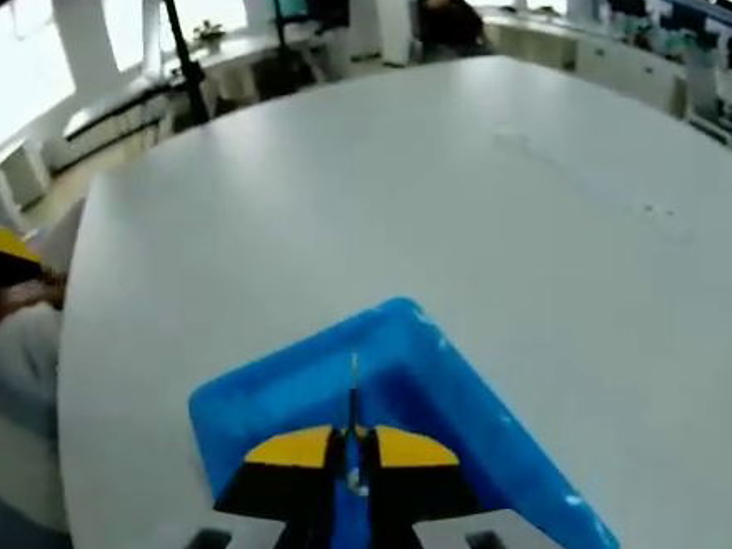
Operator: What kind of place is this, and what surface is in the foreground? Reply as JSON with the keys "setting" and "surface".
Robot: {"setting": "bright indoor room with windows", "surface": "large white table"}
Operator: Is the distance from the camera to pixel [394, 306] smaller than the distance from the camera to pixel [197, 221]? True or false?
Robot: True
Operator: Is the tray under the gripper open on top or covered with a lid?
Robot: The tray is open on top, with no lid on it.
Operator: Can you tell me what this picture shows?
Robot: A gripper with yellow and black fingers holds a thin, pointed object over a blue tray on a large white table, with a bright room and windows in the background.
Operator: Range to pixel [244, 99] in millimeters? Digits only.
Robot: 2392
